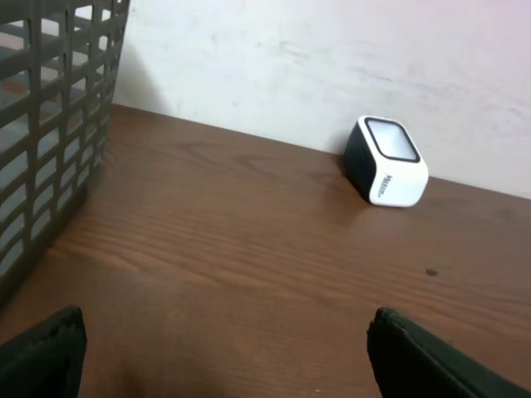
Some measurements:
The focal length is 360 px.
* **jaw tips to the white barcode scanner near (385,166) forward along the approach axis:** 38.0 centimetres
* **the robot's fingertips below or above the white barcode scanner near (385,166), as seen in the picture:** Below
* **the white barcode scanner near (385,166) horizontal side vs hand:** Right
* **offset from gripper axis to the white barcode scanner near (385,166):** Right by 21.4 centimetres and down by 9.8 centimetres
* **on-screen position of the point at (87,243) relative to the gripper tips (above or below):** Above
